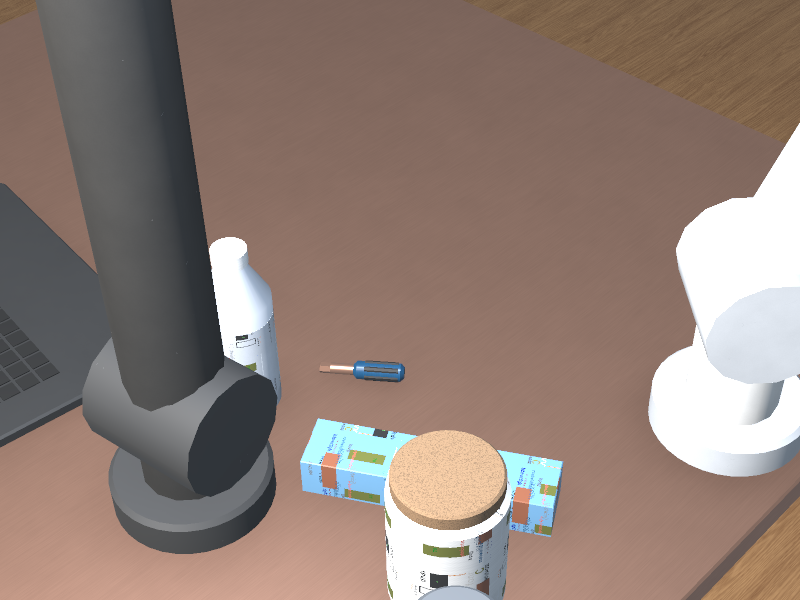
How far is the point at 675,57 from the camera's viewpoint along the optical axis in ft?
9.255

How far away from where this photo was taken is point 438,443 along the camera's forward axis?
917mm

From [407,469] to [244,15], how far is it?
91.3 cm

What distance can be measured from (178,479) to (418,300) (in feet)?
1.168

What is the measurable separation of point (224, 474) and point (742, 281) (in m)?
0.410

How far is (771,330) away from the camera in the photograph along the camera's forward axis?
0.966m

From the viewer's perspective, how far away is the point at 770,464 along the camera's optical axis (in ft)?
3.454

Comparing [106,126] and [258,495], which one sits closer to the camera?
[106,126]

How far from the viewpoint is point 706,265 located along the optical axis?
0.992 metres

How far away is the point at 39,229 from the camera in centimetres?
130.3

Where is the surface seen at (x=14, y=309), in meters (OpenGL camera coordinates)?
(-0.359, -0.009, -1.212)

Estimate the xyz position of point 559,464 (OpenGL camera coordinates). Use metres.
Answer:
(0.126, -0.130, -1.026)

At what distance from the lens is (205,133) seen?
1.449 meters

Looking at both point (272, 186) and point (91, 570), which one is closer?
point (91, 570)

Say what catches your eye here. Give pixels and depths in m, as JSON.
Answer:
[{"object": "screwdriver", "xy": [367, 370], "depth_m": 1.139}]

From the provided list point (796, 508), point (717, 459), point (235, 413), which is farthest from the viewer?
point (796, 508)

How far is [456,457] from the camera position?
0.907 meters

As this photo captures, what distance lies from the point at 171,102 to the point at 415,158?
638 mm
